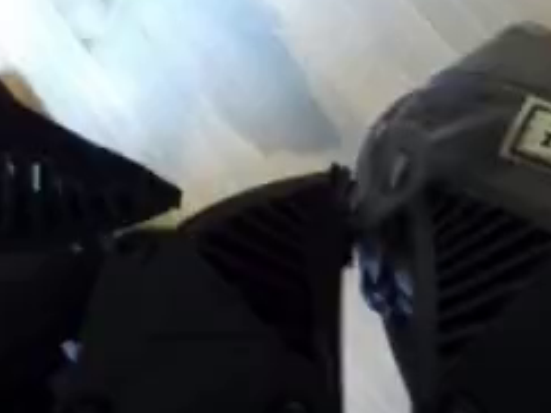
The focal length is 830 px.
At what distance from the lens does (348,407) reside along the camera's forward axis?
1.136ft

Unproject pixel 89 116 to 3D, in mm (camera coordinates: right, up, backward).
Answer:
(-85, 42, -391)

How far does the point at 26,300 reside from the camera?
37.2cm

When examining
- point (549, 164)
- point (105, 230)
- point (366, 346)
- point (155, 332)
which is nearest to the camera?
point (155, 332)

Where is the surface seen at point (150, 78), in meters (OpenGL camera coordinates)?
(-0.053, 0.055, -0.359)

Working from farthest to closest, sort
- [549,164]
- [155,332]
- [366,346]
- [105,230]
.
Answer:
[366,346] → [105,230] → [549,164] → [155,332]

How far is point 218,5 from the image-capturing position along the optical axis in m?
0.32

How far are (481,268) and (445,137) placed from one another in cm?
7.9

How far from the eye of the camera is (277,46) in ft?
1.02

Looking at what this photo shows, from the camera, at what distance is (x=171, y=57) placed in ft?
1.14

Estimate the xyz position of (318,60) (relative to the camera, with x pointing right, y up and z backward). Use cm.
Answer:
(1.6, 5.4, -30.2)

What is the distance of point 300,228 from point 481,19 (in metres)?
0.13

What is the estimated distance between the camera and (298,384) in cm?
11.9

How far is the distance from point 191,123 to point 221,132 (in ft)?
0.05

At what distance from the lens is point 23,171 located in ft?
0.73

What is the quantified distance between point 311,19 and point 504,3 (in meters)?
0.08

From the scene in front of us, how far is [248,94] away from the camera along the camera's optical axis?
0.33 metres

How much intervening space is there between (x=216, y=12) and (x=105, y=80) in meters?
0.08

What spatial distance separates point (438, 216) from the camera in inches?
6.22

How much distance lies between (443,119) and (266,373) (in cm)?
11.8

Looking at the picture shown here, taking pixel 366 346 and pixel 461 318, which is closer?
pixel 461 318

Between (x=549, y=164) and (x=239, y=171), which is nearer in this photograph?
(x=549, y=164)

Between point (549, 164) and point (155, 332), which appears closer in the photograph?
point (155, 332)
